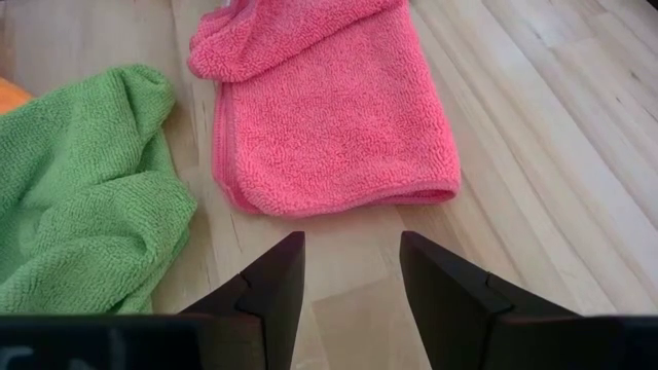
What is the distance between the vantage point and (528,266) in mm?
187

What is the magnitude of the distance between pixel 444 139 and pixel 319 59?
10.5 cm

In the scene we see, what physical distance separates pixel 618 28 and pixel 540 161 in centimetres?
15.7

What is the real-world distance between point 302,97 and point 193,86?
8.5 cm

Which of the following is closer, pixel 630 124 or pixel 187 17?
pixel 630 124

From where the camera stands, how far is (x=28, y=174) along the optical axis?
183 millimetres

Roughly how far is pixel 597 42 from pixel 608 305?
0.676 feet

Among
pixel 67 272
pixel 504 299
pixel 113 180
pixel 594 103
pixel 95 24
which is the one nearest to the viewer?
pixel 504 299

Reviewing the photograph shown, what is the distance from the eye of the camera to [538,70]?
0.25 m

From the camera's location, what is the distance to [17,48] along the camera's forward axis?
263 mm

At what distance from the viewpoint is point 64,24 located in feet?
0.90

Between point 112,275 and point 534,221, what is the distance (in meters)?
0.23

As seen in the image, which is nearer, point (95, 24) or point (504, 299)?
point (504, 299)

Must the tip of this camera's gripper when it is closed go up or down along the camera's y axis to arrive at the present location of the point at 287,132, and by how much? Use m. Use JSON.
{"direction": "up", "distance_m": 0.053}

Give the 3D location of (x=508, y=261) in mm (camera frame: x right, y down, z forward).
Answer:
(103, 43, 188)

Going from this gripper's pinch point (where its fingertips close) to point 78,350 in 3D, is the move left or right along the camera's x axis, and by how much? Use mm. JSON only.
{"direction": "left", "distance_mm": 37}

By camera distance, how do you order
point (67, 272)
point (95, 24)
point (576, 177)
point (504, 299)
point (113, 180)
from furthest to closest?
point (95, 24)
point (576, 177)
point (113, 180)
point (67, 272)
point (504, 299)

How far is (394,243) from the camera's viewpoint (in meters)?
0.19

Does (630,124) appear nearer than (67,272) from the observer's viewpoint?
No

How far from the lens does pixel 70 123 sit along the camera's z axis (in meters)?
0.19

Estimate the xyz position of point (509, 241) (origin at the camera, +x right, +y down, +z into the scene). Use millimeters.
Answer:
(106, 32, 193)

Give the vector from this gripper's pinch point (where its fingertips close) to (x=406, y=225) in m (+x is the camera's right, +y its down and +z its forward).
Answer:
(0.037, 0.005, 0.089)

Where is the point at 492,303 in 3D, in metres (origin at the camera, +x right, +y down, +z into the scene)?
(0.031, 0.022, 0.062)

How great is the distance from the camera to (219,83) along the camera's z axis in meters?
0.23

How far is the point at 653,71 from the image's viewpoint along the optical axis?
24.8cm

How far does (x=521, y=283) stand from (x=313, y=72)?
0.602 ft

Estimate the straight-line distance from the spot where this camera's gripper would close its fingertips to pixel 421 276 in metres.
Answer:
0.03
